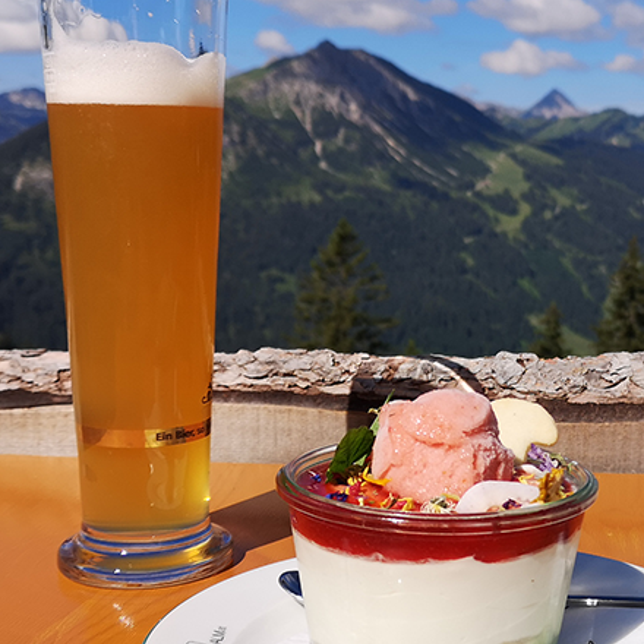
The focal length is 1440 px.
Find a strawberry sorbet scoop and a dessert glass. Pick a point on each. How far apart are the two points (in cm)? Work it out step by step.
Strawberry sorbet scoop: at (439, 445), depth ≈ 48.4 cm
Dessert glass: at (432, 592), depth ≈ 44.7 cm
Offset across the image ≈ 4.3 cm
Depth offset = 48.4 − 44.7 = 3.7 cm
Distance = √(offset across the image² + depth offset²) = √(4.3² + 3.7²) = 5.7 cm
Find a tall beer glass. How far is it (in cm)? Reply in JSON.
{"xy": [138, 258], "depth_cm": 58.1}
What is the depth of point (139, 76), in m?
0.571
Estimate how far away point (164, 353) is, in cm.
59.2
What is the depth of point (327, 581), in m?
0.461
